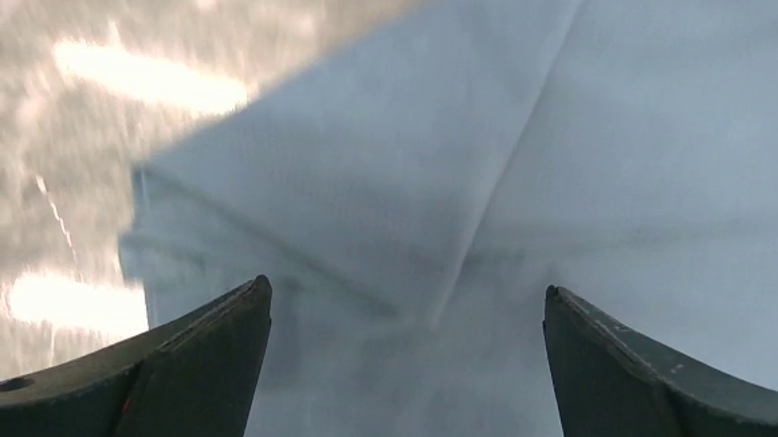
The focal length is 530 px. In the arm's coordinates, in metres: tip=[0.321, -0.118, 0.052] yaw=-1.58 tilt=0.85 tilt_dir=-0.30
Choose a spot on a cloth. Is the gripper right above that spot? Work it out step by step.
Cloth: pixel (612, 121)
Where the gripper would land: (376, 273)
Error right in the image ≈ 0.093 m
Error up in the image ≈ 0.057 m
Image right, in the arm's axes = (cos(yaw), sin(yaw)) = (cos(-1.58), sin(-1.58)) = (-0.009, -1.000)
Image up, in the arm's axes = (-sin(yaw), cos(yaw)) = (1.000, -0.009)
Move = error right × image right + error up × image up = 0.093 × (-0.009, -1.000) + 0.057 × (1.000, -0.009) = (0.056, -0.094) m
Target = tip + move = (0.321, -0.118) + (0.056, -0.094) = (0.377, -0.212) m
Distance to move = √(0.056² + (-0.094)²) = 0.109 m
Lined up (within 0.02 m)? 0.109 ≥ 0.02, so no
